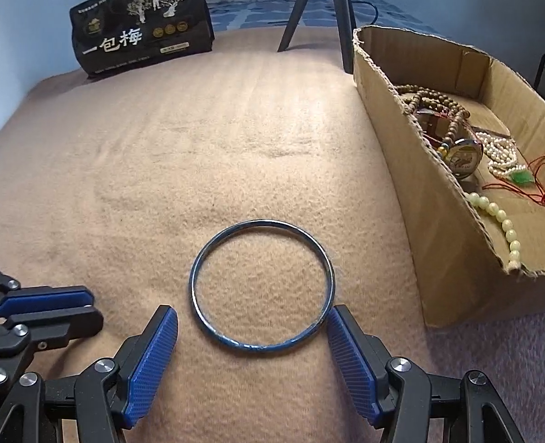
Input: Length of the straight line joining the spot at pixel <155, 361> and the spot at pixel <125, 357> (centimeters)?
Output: 1.2 cm.
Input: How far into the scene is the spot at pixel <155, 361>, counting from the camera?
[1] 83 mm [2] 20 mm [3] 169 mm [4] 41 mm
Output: [1]
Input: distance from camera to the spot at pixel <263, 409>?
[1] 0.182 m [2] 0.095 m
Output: [2]
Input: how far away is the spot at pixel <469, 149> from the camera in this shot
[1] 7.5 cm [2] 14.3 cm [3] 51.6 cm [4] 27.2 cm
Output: [2]
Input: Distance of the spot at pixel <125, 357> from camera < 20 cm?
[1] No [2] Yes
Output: [2]
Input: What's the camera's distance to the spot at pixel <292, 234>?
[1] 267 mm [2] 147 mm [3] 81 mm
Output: [2]
